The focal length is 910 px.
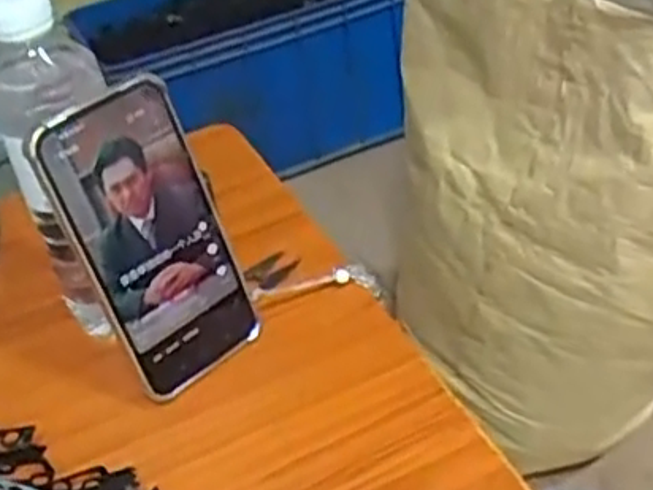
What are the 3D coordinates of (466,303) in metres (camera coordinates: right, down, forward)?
(0.146, 0.061, 0.950)

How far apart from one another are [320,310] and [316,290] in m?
0.014

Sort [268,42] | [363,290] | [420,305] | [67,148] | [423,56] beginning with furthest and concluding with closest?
[268,42] → [420,305] → [423,56] → [363,290] → [67,148]

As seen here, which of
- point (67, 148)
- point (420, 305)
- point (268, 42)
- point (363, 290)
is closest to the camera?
point (67, 148)

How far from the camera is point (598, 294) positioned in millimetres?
851

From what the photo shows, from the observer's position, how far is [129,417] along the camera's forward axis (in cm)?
49.8

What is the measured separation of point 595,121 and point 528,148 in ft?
0.261

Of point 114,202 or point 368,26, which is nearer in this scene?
point 114,202

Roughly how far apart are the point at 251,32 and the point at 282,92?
0.153m

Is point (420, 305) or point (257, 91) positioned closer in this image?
point (420, 305)

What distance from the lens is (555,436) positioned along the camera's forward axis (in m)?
0.989

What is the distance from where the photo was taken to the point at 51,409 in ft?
1.680

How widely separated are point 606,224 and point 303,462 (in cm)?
44.3

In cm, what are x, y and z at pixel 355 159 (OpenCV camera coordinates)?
(5.2, -15.3, 163.1)

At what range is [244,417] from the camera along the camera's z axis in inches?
19.58

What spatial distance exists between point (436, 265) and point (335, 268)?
43.3 centimetres

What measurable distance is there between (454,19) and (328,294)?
403mm

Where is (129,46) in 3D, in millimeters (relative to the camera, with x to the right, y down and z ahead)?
(-365, -366, 1670)

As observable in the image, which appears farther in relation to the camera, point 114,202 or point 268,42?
point 268,42

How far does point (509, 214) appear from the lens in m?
0.872

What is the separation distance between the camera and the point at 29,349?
55.1 cm

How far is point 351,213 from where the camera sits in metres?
1.720

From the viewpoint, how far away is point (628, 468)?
1.221 meters
